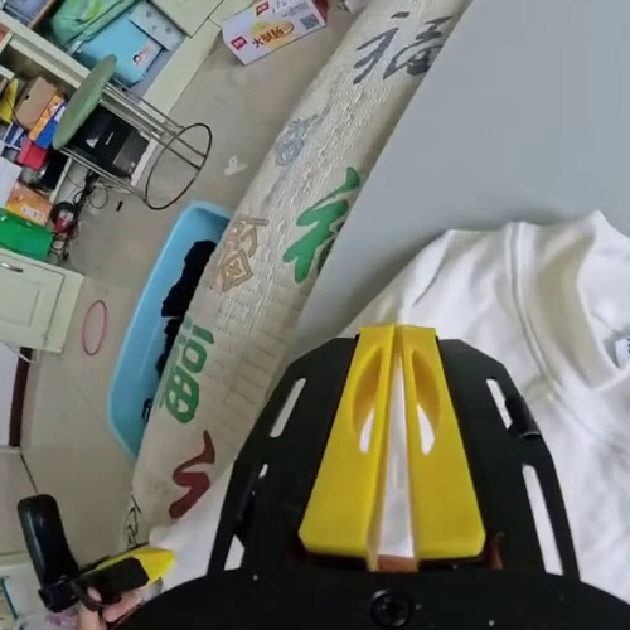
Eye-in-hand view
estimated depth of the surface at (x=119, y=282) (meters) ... 1.6
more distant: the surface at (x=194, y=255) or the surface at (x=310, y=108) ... surface at (x=194, y=255)
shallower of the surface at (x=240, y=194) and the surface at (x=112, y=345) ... surface at (x=240, y=194)
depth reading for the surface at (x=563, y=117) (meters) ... 0.2
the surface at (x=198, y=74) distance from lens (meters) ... 1.7
